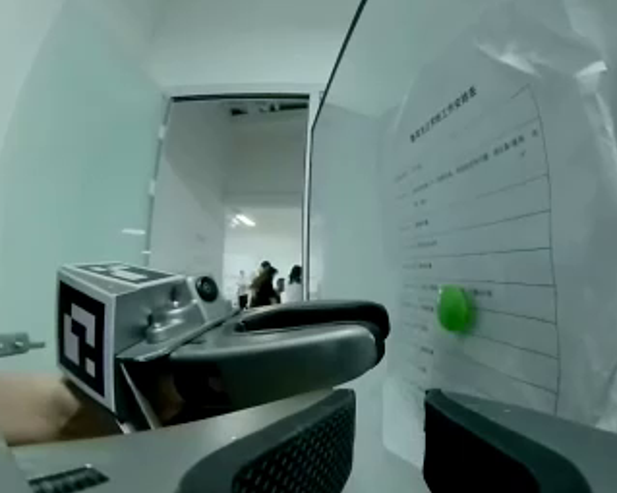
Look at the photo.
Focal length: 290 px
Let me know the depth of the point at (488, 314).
12.6 cm
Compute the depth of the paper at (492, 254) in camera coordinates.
12.5 cm
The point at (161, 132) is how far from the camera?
165.6 cm
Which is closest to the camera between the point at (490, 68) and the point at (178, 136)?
the point at (490, 68)
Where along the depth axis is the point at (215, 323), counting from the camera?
18.6 cm
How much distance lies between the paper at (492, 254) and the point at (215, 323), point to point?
16.8 cm
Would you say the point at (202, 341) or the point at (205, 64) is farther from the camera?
the point at (205, 64)
